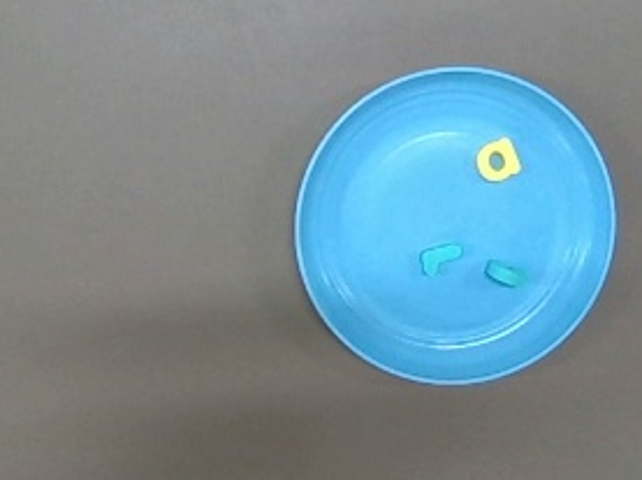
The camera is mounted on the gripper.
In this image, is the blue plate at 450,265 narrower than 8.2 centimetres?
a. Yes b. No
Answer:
b. No
